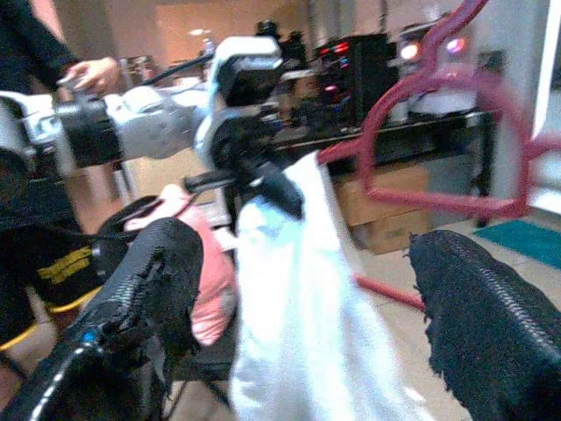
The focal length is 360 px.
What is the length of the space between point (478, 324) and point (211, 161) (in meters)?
0.269

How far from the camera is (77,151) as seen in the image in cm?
29.7

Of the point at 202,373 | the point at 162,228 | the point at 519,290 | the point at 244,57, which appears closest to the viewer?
the point at 519,290

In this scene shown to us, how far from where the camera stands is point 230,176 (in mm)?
295

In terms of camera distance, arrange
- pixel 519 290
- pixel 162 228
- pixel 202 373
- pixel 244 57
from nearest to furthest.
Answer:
pixel 519 290 → pixel 162 228 → pixel 244 57 → pixel 202 373

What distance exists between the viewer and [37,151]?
0.285 meters

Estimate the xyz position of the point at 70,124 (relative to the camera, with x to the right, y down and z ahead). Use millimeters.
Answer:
(-173, -67, 289)

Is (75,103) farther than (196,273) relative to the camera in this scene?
Yes

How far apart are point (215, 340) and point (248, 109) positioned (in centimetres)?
71.6

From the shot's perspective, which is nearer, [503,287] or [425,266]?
[503,287]

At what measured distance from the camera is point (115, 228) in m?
0.841

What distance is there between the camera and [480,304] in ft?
0.226

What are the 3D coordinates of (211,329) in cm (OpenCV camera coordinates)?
(-17.3, 30.6, 87.5)

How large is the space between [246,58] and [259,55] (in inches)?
0.45

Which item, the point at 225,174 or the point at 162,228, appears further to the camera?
the point at 225,174

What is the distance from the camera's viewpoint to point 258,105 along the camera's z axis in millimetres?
312

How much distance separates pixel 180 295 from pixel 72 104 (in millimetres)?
288

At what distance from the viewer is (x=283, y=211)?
263 millimetres

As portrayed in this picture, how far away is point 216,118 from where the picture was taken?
0.300 m

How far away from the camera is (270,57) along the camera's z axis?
0.278 meters

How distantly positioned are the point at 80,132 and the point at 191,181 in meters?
0.102

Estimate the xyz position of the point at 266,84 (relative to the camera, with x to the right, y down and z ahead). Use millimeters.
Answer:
(-12, -99, 288)

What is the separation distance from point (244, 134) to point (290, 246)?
4.08 inches
